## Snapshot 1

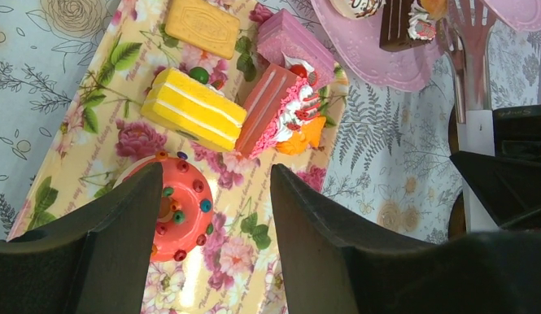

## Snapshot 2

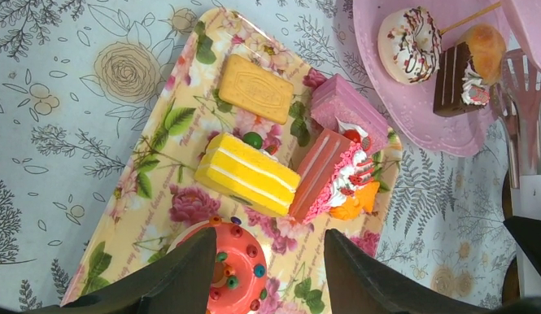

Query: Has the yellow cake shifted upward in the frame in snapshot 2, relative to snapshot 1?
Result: No.
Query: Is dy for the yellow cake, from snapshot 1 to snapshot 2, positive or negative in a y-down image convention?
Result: Positive.
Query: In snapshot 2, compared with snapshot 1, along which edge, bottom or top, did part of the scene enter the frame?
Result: Top.
